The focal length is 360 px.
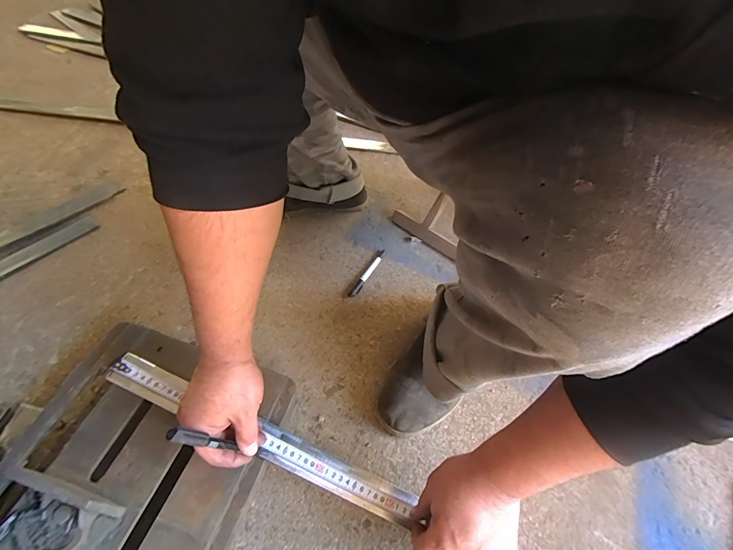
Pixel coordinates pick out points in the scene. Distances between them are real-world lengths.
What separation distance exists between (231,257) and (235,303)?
0.052 m

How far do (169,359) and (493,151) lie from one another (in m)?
0.520

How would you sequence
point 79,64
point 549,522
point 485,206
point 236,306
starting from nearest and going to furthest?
1. point 485,206
2. point 236,306
3. point 549,522
4. point 79,64

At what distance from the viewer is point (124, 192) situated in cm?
77.7

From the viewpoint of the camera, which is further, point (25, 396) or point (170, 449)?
point (25, 396)

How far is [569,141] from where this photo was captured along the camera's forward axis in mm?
181

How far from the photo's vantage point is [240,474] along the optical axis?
1.440ft

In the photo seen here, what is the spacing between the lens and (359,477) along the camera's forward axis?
462 mm

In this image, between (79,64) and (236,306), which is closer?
(236,306)

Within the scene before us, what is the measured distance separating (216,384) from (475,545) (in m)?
0.314

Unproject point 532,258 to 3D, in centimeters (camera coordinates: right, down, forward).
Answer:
(9.2, -0.9, 19.8)

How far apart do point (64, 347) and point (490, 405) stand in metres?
0.697

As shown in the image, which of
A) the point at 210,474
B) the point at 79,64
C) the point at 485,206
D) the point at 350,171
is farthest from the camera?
the point at 79,64

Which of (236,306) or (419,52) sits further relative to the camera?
(236,306)

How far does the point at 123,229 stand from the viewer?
2.400 feet

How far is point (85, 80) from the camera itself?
3.354 feet

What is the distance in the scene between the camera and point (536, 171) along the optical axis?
201 millimetres

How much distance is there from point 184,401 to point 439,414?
34.7 cm

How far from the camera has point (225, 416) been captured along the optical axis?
0.375 m

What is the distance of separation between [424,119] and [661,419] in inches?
12.68

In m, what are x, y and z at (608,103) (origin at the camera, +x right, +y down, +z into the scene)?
(0.115, -0.082, 0.170)

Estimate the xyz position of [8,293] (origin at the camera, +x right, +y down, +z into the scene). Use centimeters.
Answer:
(-62.5, 3.2, 62.3)

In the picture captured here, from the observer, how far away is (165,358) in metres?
0.531
